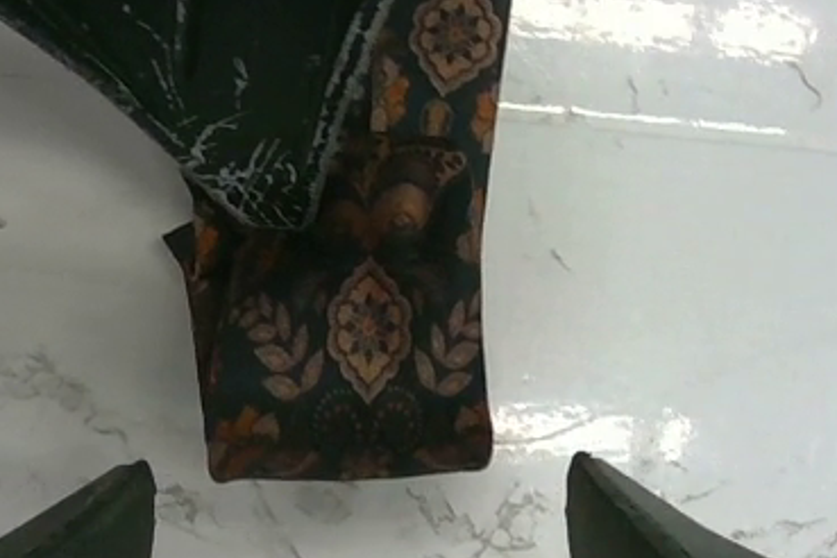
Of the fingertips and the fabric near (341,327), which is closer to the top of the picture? the fabric near (341,327)
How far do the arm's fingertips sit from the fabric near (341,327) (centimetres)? 2.6 centimetres
